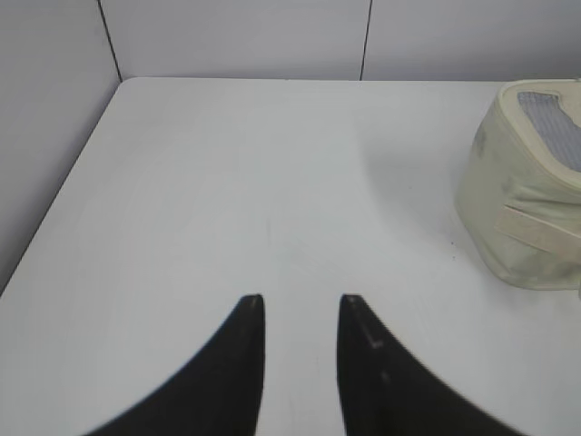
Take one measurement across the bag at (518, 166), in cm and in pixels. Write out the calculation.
Real size ≈ 19.4 cm
Endpoints: (518, 82), (518, 285)
Size in pixels = 285 − 82 = 203 px
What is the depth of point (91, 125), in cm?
64.1
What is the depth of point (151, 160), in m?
0.570
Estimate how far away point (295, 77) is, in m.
0.745
